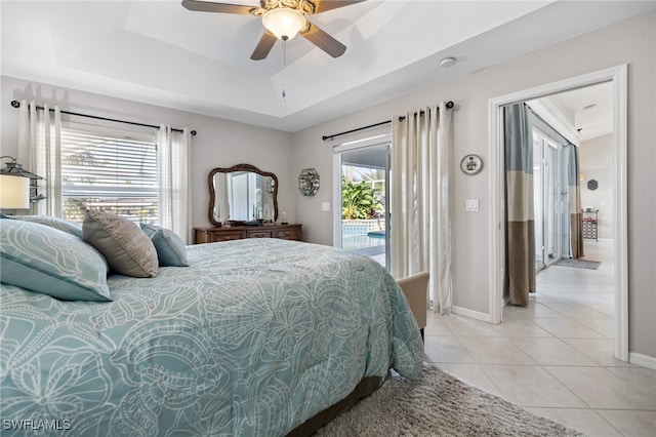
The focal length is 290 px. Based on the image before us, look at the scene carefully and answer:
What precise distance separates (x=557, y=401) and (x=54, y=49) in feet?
15.1

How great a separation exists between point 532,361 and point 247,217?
3.81m

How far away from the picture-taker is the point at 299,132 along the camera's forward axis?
4.97 metres

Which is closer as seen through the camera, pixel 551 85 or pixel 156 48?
pixel 551 85

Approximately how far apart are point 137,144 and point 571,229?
796 centimetres

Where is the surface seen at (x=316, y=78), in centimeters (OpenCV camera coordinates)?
(-14, -169, 349)

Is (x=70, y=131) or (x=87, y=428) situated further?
(x=70, y=131)

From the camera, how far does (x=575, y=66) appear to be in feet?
7.53

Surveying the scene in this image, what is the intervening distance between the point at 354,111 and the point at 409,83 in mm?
1027

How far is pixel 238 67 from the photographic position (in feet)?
11.4

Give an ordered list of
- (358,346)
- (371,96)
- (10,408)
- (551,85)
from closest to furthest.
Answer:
(10,408), (358,346), (551,85), (371,96)

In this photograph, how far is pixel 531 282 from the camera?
11.8ft

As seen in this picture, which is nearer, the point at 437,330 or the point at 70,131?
the point at 437,330

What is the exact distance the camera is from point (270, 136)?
15.7 ft

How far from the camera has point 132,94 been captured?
3314 mm

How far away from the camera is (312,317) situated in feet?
4.32

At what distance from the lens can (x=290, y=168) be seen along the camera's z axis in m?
5.09

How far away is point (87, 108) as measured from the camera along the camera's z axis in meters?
3.24

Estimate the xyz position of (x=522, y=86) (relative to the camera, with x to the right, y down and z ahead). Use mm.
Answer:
(1740, -1180, 2590)

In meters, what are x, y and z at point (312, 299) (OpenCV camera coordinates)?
(-0.07, 0.37, 1.34)

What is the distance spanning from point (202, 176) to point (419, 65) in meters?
3.09

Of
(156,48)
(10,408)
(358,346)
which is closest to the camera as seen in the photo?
(10,408)

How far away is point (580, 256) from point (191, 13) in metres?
7.82
